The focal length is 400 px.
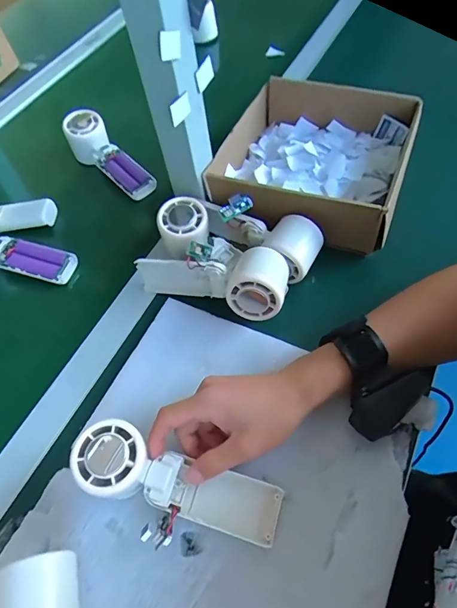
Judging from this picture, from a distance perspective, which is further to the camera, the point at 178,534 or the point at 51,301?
the point at 51,301

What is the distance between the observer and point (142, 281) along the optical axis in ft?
1.505

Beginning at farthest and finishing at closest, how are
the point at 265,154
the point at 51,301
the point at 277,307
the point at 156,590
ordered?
the point at 51,301
the point at 265,154
the point at 277,307
the point at 156,590

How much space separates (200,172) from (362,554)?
0.394 metres

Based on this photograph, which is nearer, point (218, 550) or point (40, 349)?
point (218, 550)

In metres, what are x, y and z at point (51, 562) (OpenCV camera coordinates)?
(-0.127, 0.186, 0.287)

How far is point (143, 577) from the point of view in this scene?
0.310 metres

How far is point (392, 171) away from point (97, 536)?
499 millimetres

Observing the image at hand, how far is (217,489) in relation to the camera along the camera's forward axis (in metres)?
0.322

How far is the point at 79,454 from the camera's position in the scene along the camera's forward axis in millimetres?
308

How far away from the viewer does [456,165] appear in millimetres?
527

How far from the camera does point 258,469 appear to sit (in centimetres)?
34.2

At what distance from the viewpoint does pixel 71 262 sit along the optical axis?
49.1cm

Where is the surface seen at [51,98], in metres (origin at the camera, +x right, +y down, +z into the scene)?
(-0.373, -0.433, 0.843)

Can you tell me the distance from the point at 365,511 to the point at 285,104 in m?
0.492

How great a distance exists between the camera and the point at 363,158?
49.5 centimetres

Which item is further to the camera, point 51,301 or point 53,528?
point 51,301

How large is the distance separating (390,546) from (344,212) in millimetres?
302

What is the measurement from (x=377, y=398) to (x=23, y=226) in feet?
1.568

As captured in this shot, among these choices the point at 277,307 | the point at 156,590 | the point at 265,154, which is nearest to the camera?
the point at 156,590

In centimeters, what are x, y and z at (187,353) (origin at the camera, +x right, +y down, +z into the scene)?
(-4.1, 5.0, 40.4)

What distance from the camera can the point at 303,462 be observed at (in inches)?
13.26

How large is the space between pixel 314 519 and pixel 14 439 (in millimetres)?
280
